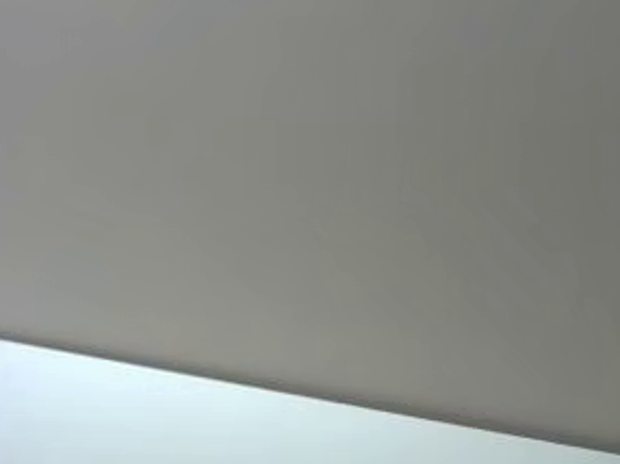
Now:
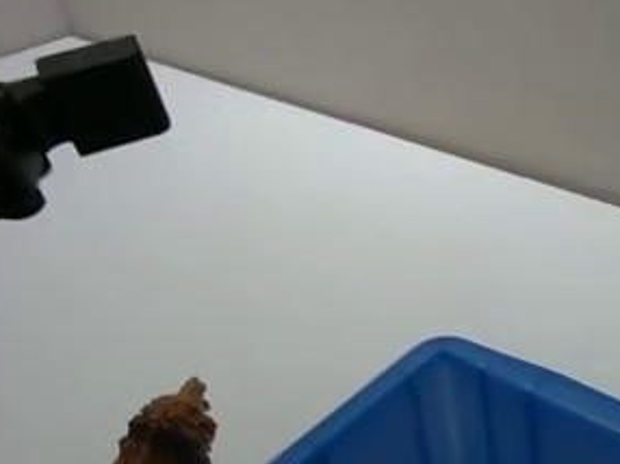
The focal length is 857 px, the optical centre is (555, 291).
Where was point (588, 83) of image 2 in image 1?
[276, 296]
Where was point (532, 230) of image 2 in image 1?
[234, 428]
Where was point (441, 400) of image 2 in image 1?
out of view
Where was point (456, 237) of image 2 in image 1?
[161, 442]
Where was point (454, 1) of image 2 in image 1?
[148, 233]
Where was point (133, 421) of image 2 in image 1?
out of view
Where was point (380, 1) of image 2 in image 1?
[74, 235]
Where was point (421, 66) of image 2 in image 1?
[118, 291]
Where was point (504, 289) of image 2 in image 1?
out of view
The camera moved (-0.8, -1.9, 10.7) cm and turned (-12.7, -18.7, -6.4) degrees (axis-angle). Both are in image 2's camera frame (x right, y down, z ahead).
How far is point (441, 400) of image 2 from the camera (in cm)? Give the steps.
Same point in image 1: out of view, so can't triangulate
Depth ≈ 34.1 cm
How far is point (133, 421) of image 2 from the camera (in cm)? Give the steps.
Same point in image 1: out of view, so can't triangulate
Depth ≈ 31.9 cm
